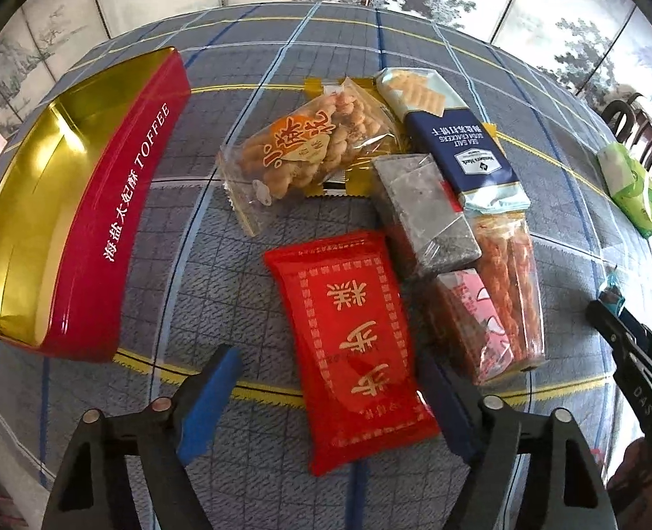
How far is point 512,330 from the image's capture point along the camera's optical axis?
11.1cm

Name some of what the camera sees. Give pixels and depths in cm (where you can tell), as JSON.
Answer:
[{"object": "red packet", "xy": [351, 351], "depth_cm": 10.9}, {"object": "tin", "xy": [86, 223]}]

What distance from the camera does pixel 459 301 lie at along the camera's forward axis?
10.0cm

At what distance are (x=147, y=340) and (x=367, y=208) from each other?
0.452 feet

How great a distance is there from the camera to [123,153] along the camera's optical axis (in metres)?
0.111

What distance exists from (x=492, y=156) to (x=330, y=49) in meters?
0.213

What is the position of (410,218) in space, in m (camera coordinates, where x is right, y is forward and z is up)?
(0.038, 0.117, 0.021)

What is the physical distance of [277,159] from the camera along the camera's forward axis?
12.9 centimetres

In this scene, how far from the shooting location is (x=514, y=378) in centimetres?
11.9

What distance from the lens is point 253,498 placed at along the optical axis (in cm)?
8.8

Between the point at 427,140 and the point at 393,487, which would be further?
the point at 427,140

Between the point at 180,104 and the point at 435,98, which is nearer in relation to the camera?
the point at 435,98

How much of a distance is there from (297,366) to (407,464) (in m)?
0.073

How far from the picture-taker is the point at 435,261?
0.112 metres

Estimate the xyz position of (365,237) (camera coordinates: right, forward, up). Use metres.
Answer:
(0.020, 0.134, 0.014)

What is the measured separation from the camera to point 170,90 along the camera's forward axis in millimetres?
148

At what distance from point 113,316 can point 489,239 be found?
20.3cm
